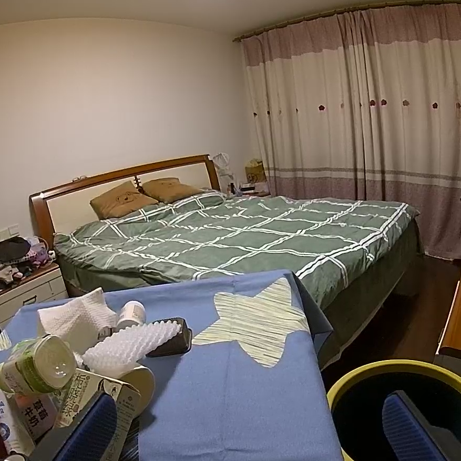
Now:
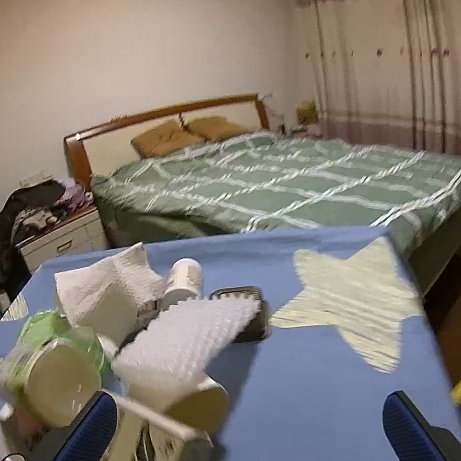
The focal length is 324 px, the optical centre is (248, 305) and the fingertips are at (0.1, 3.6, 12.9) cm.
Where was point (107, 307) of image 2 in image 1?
[77, 331]
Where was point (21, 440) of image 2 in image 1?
[21, 411]
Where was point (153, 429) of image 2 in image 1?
[105, 381]
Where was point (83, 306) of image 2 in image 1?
[60, 331]
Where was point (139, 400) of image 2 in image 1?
[98, 373]
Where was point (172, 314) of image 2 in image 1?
[120, 333]
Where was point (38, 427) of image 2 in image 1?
[34, 399]
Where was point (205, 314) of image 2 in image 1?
[142, 331]
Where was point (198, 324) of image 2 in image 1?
[136, 336]
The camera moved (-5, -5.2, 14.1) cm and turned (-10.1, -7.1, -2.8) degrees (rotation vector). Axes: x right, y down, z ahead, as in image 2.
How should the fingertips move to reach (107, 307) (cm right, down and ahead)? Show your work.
Match in image 1: (77, 331)
Lens distortion: too large to triangulate
Depth by eye: about 31.5 cm
Right of the camera: about -14.7 cm
Down from the camera: about 0.2 cm
Offset = (right, down, depth) - fingertips = (-14.7, 0.2, 31.5) - (0.1, 3.6, 12.9) = (-14.8, -3.4, 18.6) cm
Is that point where the fingertips would close? no
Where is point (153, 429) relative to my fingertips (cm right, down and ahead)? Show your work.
Match in image 1: (105, 381)
Lens distortion: large, but it has little effect on this depth
With the camera's turn undone = (105, 381) rotated by (10.1, 7.1, 2.8) degrees = (151, 315)
Shift in y = 315 - 429 = -114 px
Pixels from centre = 315 - 305 = 10 px
Depth = (focal length * move down - pixels from centre * move ahead) / shift = (324 * (-5.2) - 10 * 14.1) / (-114) = (-1684.8 - 141) / (-114) = -1825.8 / (-114) = 16.0 cm
Right of the camera: about -5.1 cm
Down from the camera: about 6.7 cm
Offset = (right, down, depth) - fingertips = (-5.1, 6.7, 16.0) - (0.1, 3.6, 12.9) = (-5.2, 3.1, 3.1) cm
Is that point where the fingertips would close? no
